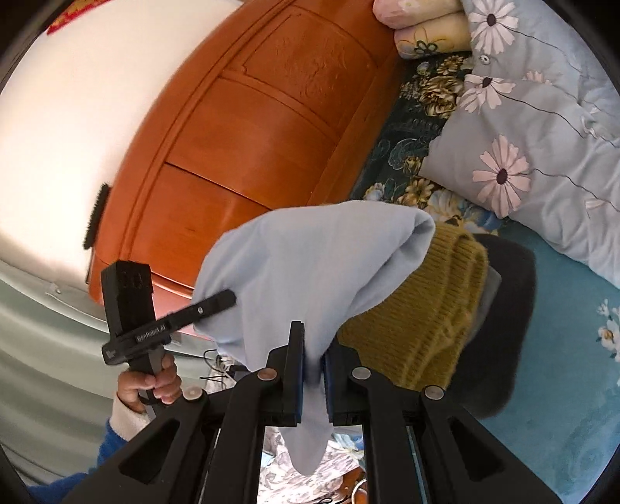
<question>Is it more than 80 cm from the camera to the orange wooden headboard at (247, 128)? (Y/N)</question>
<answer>N.</answer>
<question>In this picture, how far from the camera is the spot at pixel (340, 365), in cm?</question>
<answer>The estimated depth of the spot at pixel (340, 365) from the camera is 8.1 cm.</answer>
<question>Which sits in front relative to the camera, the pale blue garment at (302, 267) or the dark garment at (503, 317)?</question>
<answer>Comparing the pale blue garment at (302, 267) with the dark garment at (503, 317), the nearer to the camera is the pale blue garment.</answer>
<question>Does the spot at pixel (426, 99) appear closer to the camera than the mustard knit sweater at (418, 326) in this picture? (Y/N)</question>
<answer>N.</answer>
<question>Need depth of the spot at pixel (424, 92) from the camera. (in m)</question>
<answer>The depth of the spot at pixel (424, 92) is 0.556 m.</answer>
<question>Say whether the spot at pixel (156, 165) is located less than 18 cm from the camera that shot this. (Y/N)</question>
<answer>N.</answer>
